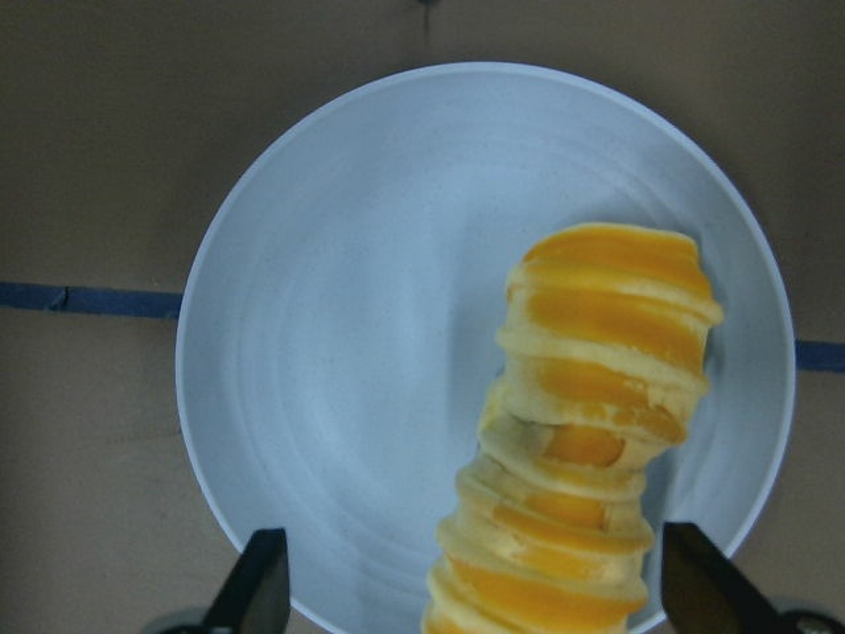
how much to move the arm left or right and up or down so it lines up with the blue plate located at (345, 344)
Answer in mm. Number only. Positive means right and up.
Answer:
(-42, +42)
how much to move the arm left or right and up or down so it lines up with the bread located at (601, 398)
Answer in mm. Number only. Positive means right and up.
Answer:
(+36, +35)
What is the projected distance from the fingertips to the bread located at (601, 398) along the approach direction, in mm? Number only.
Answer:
11
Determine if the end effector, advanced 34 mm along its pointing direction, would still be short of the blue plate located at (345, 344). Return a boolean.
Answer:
True
